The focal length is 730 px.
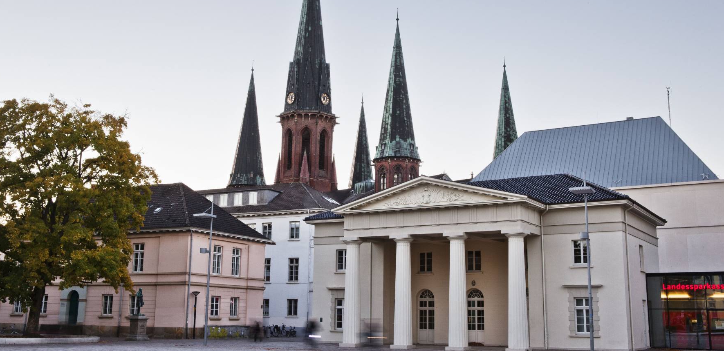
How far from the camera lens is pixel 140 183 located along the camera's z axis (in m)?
40.4

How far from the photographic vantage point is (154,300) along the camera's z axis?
46839mm

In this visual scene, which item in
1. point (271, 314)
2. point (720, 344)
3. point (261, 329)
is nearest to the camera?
point (720, 344)

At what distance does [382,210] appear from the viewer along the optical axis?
4007 centimetres

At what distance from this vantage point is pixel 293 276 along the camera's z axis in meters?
66.9

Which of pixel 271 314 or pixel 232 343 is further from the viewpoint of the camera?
pixel 271 314

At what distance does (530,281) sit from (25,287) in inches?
1021

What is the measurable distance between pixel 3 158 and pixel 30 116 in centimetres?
257

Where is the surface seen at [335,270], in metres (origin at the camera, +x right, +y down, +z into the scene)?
(-1.66, 5.88, 44.86)

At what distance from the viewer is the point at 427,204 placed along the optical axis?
3886cm

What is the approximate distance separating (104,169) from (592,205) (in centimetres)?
2561

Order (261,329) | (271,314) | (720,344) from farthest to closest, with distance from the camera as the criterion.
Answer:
(271,314), (261,329), (720,344)

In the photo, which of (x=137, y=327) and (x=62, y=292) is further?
(x=62, y=292)

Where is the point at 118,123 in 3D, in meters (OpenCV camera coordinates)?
(-13.34, -2.86, 39.99)

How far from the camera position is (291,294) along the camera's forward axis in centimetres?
6662

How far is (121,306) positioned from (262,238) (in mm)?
10906

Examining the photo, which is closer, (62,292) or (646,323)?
(646,323)

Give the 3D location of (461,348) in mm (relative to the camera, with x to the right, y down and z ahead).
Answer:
(4955, 8616, 36140)

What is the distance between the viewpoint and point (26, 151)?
1479 inches

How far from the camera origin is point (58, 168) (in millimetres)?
37431

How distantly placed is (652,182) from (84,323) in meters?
39.2

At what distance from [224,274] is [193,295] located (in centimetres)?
375

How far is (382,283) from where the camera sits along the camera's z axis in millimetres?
42436
